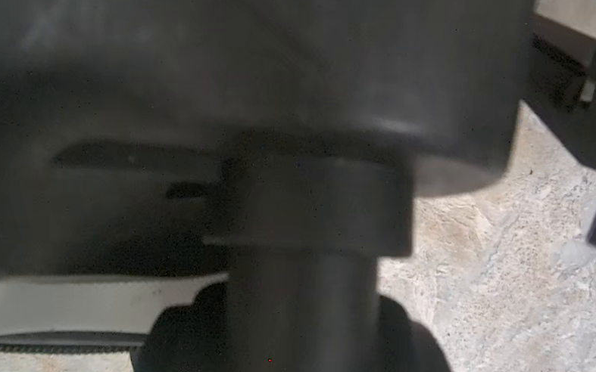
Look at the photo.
> depth of point (x=550, y=263)
Report lengths in m.
~0.276 meters
> Range to point (x=531, y=193)? Report lengths in m.
~0.277 meters
> How far is point (x=107, y=369) away from point (x=555, y=312)? Report lengths in m.
~0.220 meters
> what is distance of point (x=555, y=312) to the camera
Report lengths in m.
~0.274 meters
